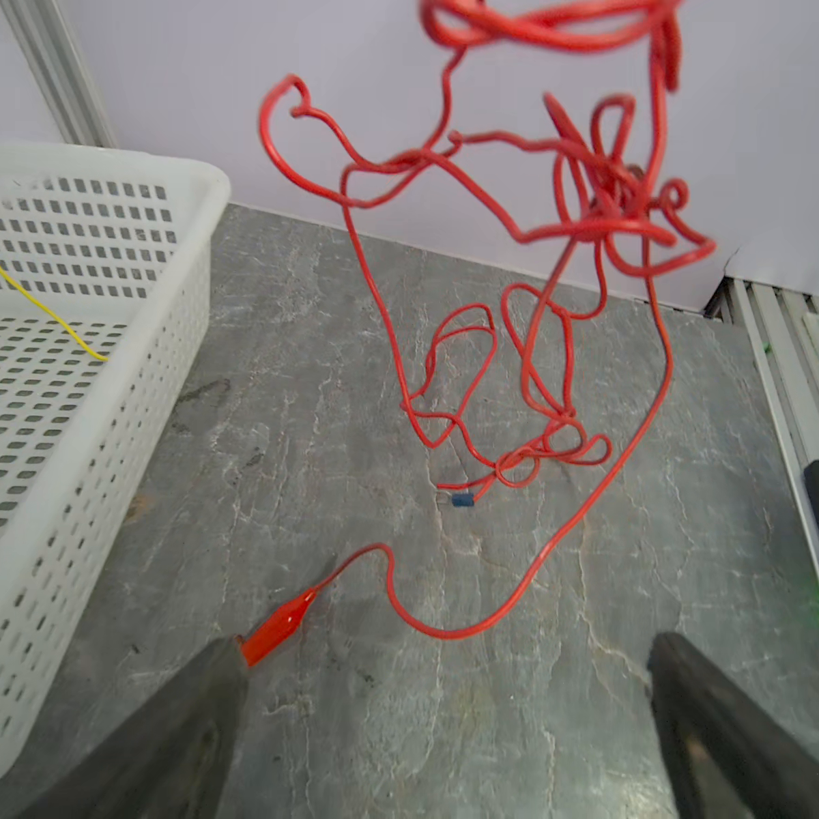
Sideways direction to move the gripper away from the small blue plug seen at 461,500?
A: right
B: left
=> B: left
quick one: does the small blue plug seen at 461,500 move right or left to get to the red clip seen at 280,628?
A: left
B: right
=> A: left
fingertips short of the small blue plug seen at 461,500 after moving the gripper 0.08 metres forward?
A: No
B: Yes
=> B: Yes
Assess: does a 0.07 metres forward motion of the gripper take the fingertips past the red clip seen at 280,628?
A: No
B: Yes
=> A: No
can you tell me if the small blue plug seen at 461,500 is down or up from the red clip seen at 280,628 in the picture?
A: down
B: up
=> B: up
